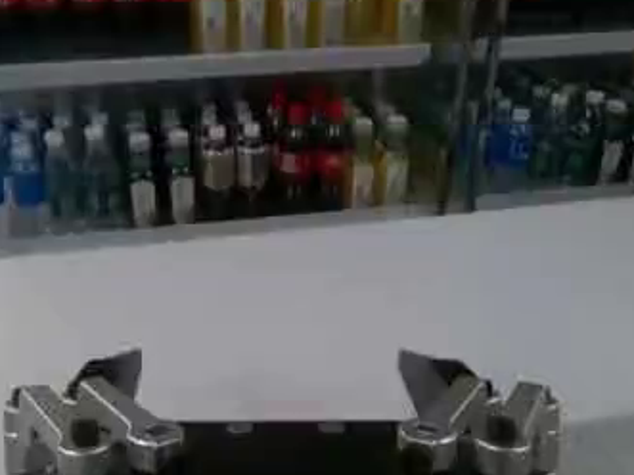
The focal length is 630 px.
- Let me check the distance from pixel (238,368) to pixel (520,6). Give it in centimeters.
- 114.4 cm
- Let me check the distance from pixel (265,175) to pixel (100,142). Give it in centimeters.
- 32.0 cm
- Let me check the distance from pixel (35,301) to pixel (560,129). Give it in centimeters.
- 124.5 cm
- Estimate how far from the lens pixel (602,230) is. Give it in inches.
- 17.8 in
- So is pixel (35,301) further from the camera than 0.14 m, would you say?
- yes
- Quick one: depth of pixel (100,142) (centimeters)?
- 110.1 cm
